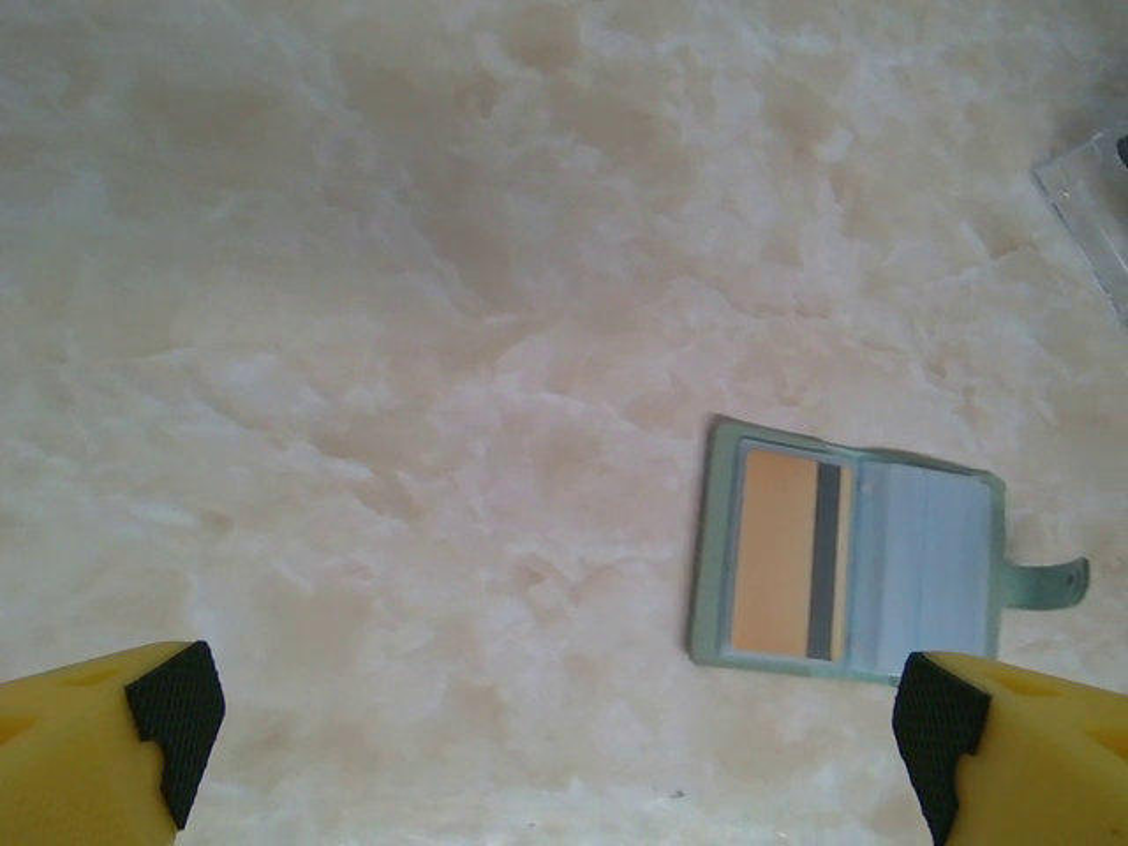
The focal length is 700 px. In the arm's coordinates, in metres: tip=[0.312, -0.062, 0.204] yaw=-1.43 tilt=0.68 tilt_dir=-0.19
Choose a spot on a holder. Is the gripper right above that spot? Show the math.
Holder: at (943, 564)
Spot straight below the gripper: (434, 597)
Offset right in the picture ≈ 0.231 m
Offset up in the picture ≈ 0.014 m
Picture right, in the arm's axes = (cos(yaw), sin(yaw)) = (cos(-1.43), sin(-1.43)) = (0.140, -0.990)
Picture up, in the arm's axes = (-sin(yaw), cos(yaw)) = (0.990, 0.140)
Move = offset right × picture right + offset up × picture up = 0.231 × (0.140, -0.990) + 0.014 × (0.990, 0.140) = (0.046, -0.227) m
Target = tip + move = (0.312, -0.062) + (0.046, -0.227) = (0.358, -0.289) m
Length of the move = √(0.046² + (-0.227)²) = 0.232 m
Lined up (within 0.02 m)? 0.232 ≥ 0.02, so no
